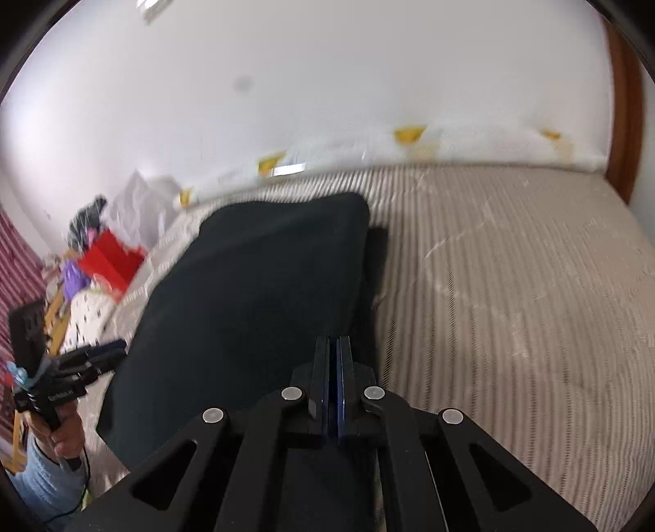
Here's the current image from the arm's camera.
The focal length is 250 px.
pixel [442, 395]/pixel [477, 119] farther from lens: Pixel [477, 119]
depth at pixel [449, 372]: 6 in
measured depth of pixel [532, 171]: 10 in
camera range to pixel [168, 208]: 21 in
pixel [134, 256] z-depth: 24 in
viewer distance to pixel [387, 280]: 9 in
